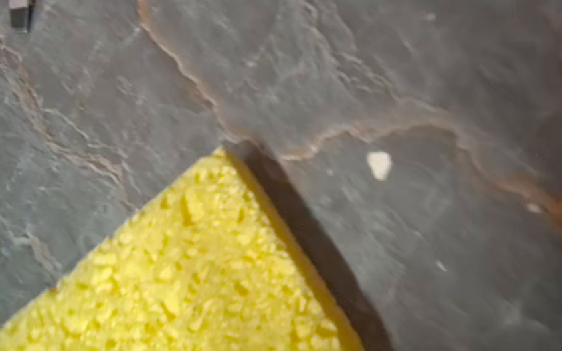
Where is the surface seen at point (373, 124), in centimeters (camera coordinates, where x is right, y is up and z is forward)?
(2.4, 1.2, 11.4)

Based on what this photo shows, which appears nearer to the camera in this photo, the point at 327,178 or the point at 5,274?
the point at 327,178

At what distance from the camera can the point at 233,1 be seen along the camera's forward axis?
0.423 feet

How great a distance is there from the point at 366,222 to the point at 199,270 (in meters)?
0.042

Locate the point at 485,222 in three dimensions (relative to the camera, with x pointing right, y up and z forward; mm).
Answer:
(49, -11, 103)

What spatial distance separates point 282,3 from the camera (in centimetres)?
12.5

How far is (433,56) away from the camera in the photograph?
0.112m

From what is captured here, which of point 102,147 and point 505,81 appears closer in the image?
point 505,81

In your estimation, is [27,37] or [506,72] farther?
[27,37]

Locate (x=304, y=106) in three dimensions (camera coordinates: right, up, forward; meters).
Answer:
(0.007, 0.017, 0.119)

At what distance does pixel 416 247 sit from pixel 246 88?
0.195ft

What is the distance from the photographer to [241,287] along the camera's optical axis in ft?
0.349

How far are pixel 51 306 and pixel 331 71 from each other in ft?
0.297

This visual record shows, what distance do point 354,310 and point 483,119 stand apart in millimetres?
54

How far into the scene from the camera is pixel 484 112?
107 mm

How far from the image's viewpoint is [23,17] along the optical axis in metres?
0.145

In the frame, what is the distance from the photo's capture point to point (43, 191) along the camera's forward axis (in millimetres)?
137

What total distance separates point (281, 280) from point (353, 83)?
0.050 metres

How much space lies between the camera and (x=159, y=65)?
132 millimetres

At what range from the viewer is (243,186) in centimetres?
11.1

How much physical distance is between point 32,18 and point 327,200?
104 millimetres
